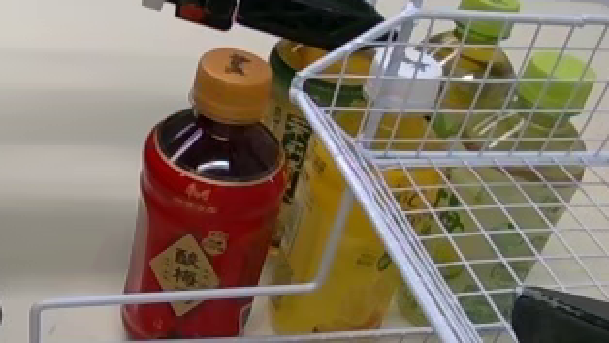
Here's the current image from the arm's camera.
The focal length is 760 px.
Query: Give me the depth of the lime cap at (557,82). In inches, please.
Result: 12.7
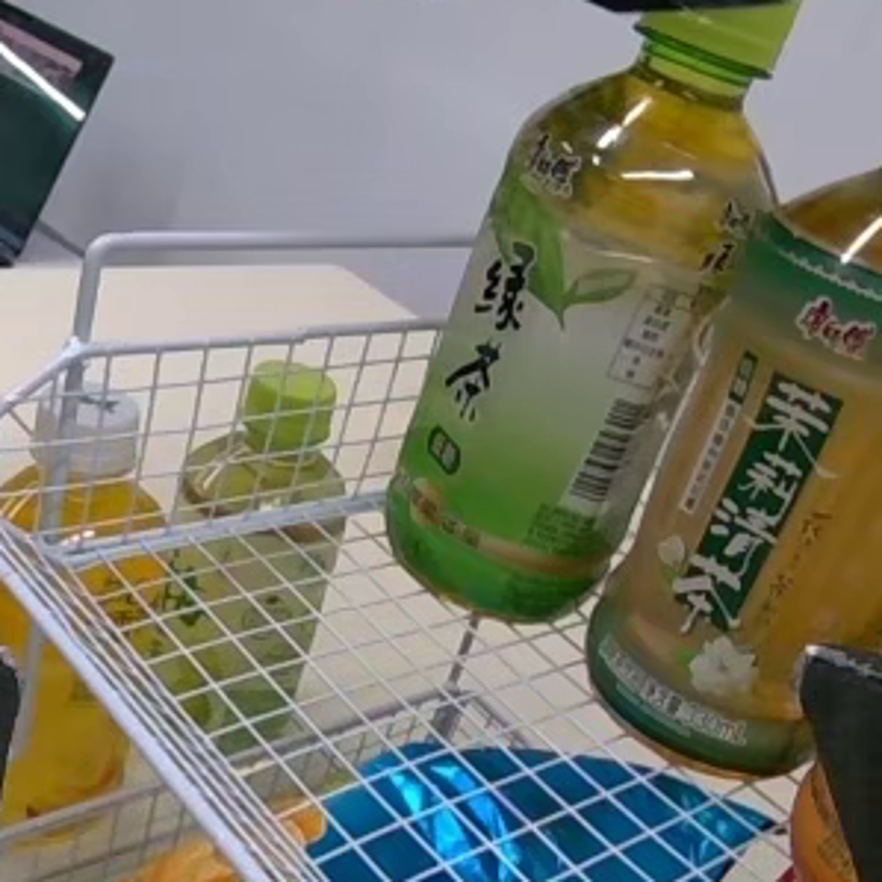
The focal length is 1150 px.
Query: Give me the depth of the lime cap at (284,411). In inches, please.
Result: 14.7
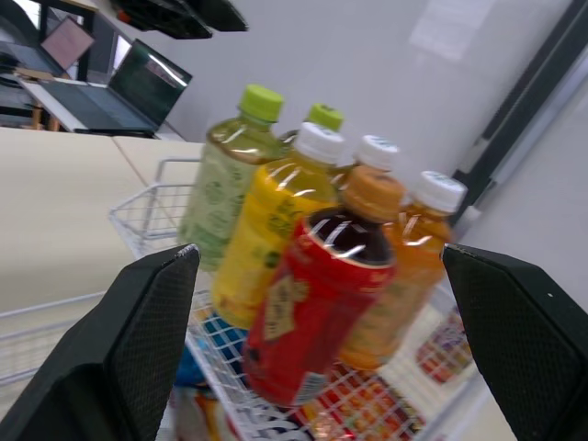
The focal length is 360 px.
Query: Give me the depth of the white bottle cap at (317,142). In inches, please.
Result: 9.5
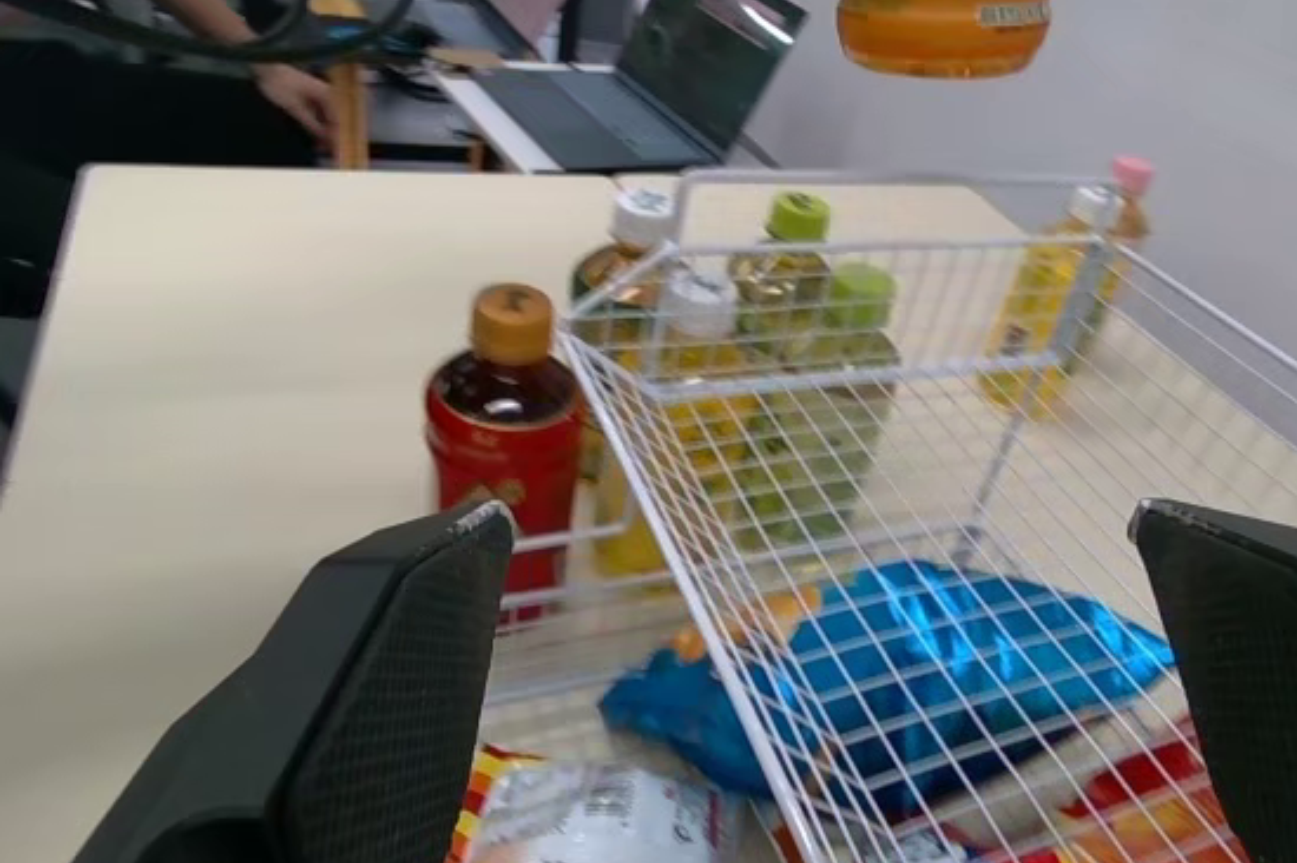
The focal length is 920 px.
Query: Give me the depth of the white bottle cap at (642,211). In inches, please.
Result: 17.0
